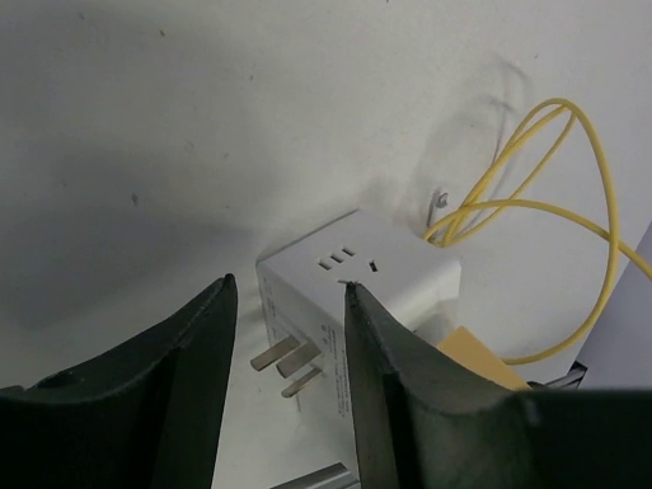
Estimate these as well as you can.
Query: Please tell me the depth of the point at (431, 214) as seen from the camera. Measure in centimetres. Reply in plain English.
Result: From the viewpoint of this photo, the point at (431, 214) is 27.9 centimetres away.
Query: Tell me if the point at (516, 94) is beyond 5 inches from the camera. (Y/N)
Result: Y.
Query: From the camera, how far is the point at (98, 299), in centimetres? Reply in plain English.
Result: The z-distance from the camera to the point at (98, 299) is 16.3 centimetres.
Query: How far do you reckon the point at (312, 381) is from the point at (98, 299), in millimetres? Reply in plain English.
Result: A string stretched from the point at (312, 381) to the point at (98, 299) would measure 94 millimetres.
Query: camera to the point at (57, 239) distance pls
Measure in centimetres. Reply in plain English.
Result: Along the camera's viewing axis, the point at (57, 239) is 14.5 centimetres out.
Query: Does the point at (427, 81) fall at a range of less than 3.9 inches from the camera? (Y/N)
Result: N.
